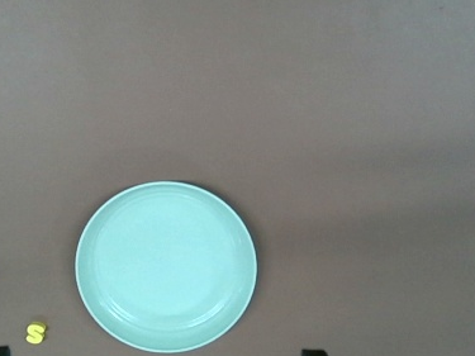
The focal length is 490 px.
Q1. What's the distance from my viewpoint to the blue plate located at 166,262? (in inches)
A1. It's 21.8in away.

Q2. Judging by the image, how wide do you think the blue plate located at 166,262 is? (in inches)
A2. Roughly 7.8in.

